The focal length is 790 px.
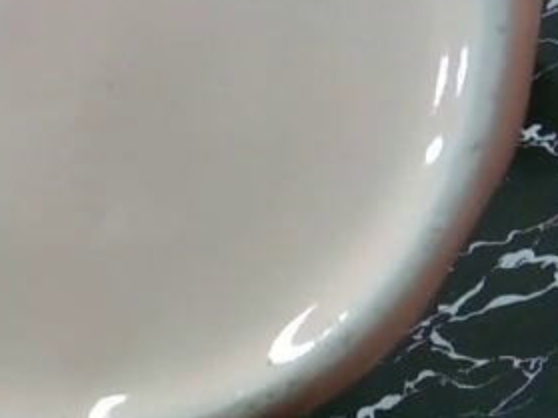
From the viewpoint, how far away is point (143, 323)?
0.066 meters

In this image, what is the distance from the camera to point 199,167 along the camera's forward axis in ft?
0.215

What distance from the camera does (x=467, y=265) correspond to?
50.3cm

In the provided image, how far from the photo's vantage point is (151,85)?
6.5cm

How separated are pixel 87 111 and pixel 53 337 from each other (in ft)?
0.063

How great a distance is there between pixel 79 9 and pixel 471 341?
0.431m

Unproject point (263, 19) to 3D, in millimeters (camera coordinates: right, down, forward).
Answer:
(-1, -16, 66)

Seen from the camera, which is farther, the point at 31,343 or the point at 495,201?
the point at 495,201

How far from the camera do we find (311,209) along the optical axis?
2.67 inches

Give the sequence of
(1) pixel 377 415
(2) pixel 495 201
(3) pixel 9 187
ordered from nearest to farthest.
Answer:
(3) pixel 9 187
(1) pixel 377 415
(2) pixel 495 201

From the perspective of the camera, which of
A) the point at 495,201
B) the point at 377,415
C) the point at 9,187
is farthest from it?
the point at 495,201

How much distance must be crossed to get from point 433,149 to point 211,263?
2.1 cm

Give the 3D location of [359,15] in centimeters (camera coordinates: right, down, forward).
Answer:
(0.6, -1.6, 6.8)

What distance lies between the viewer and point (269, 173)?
2.63 inches

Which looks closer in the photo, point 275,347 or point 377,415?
point 275,347

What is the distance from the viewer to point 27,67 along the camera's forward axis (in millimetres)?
62

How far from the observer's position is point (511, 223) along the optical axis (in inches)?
19.80

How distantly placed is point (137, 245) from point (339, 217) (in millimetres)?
17

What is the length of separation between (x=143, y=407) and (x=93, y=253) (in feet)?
0.045

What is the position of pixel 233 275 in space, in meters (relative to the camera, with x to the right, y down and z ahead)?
(-0.004, 0.006, 0.067)

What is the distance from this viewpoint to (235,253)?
67mm

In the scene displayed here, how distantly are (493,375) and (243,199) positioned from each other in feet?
1.330

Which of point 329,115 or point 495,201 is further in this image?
point 495,201
